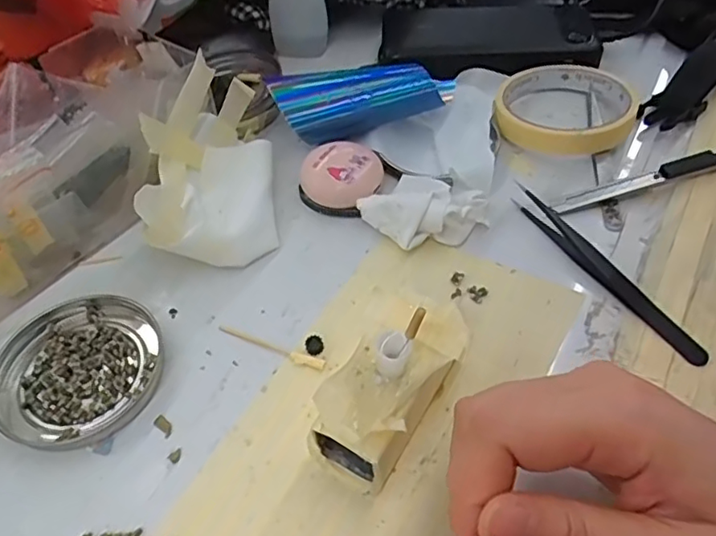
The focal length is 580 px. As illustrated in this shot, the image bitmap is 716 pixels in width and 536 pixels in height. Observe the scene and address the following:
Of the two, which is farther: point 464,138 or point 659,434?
point 464,138

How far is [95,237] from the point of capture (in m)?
0.333

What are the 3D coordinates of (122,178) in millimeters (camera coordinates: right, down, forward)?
(-135, -52, 335)

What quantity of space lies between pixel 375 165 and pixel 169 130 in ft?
0.388

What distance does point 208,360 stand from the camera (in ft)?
0.935

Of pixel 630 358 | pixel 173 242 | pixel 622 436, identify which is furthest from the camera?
pixel 173 242

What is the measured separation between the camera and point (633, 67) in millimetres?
453

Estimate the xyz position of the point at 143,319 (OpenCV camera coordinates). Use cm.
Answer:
(-11.0, 2.7, 29.8)

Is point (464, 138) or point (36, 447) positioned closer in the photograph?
point (36, 447)

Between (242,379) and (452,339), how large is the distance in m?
0.102

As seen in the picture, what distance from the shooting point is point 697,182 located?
33.8cm

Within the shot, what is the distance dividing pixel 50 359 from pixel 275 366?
112mm

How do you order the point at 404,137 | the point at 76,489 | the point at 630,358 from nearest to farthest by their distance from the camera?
the point at 76,489
the point at 630,358
the point at 404,137

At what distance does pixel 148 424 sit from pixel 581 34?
0.379m

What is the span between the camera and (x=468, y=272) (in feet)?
1.019

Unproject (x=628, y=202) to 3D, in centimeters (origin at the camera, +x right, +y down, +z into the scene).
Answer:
(15.6, -3.8, 33.7)

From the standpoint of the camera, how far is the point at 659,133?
14.86 inches

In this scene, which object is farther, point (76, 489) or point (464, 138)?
point (464, 138)

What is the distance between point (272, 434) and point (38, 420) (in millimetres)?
108

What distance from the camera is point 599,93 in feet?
1.320

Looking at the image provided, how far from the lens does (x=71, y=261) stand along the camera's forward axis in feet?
1.079

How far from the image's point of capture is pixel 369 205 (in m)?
0.328

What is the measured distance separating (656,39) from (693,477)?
1.308 ft
